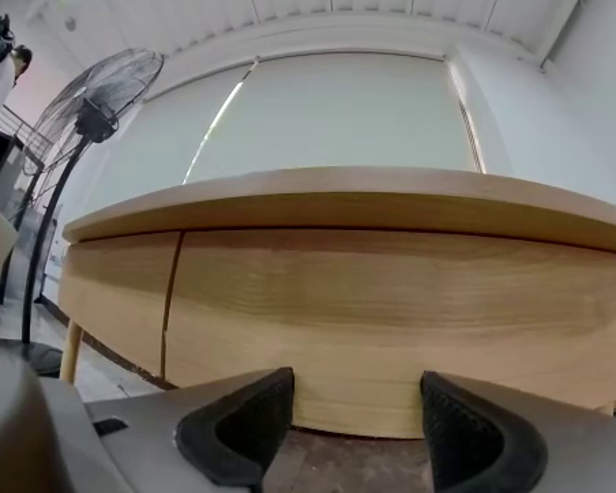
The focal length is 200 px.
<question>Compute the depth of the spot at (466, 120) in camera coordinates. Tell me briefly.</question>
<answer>The spot at (466, 120) has a depth from the camera of 38.9 in.</answer>
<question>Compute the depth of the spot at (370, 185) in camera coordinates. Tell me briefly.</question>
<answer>The spot at (370, 185) has a depth from the camera of 3.5 in.</answer>
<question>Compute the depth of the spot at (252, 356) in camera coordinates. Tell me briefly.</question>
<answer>The spot at (252, 356) has a depth from the camera of 4.2 in.</answer>
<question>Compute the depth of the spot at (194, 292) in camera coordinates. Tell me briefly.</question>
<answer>The spot at (194, 292) has a depth from the camera of 5.0 in.</answer>
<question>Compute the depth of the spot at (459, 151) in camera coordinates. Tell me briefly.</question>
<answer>The spot at (459, 151) has a depth from the camera of 35.9 in.</answer>
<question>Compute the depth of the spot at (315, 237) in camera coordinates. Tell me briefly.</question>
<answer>The spot at (315, 237) has a depth from the camera of 4.8 in.</answer>
